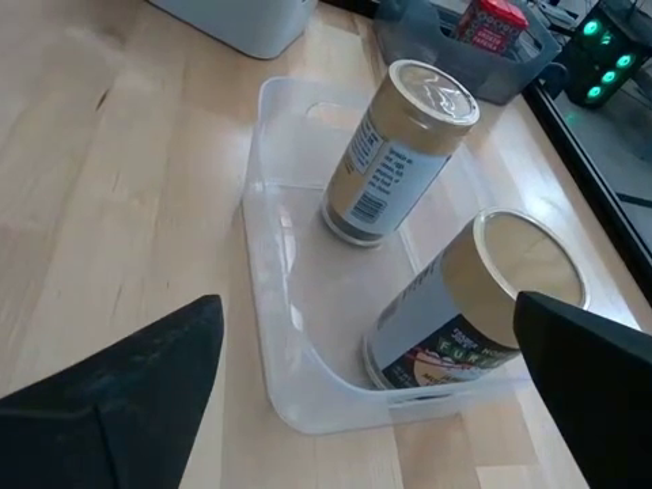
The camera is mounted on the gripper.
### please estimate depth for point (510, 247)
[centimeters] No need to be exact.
20 centimeters

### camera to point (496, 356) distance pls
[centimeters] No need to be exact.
19 centimeters

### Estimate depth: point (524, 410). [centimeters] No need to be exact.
28 centimeters

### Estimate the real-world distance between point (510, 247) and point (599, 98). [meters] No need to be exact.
3.89 meters

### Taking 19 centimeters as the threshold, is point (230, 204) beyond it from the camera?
yes

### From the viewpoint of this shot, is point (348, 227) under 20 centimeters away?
no

